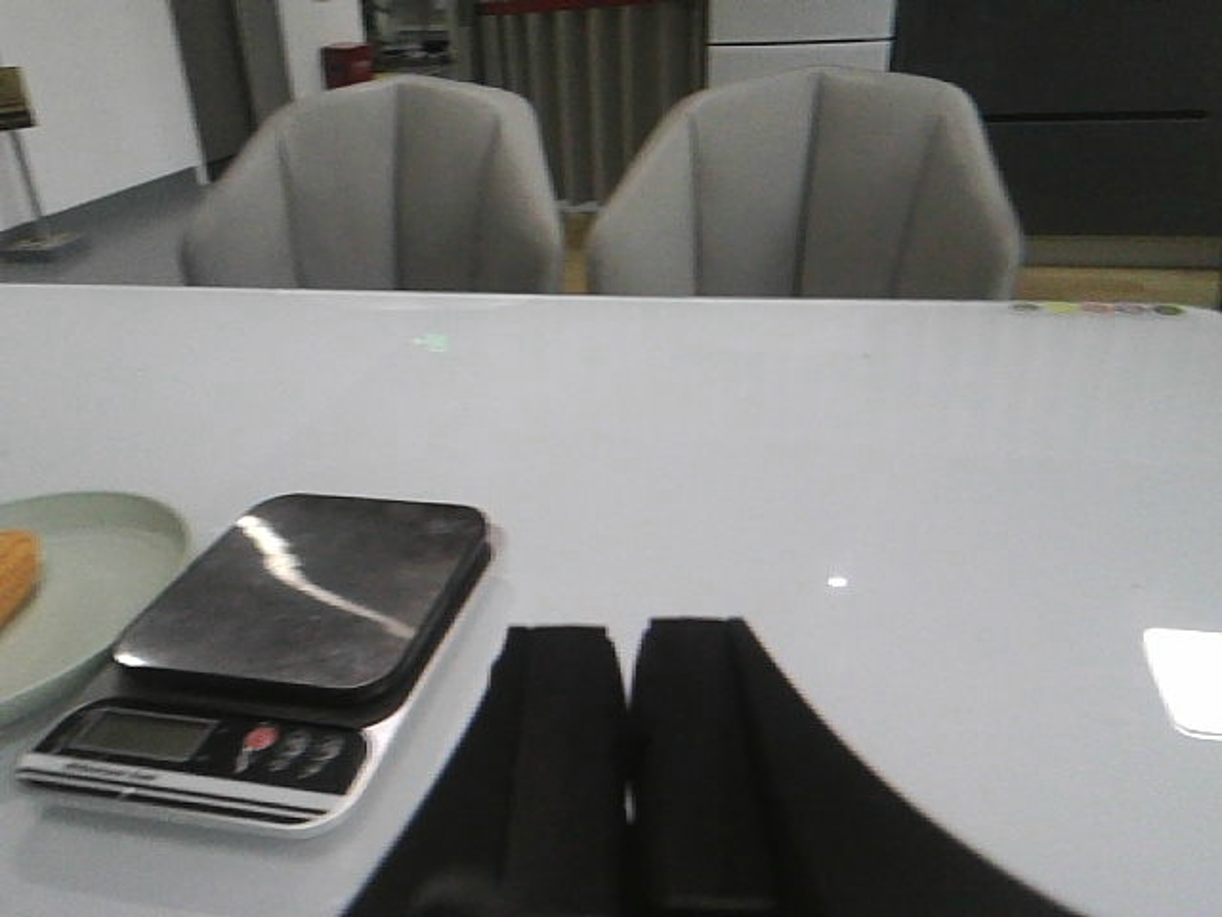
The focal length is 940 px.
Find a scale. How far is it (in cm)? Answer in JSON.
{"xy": [249, 702], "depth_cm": 40.1}
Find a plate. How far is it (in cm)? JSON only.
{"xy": [111, 545], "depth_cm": 54.6}
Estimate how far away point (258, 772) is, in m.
0.37
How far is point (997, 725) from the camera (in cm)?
40.4
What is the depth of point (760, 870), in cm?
7.6
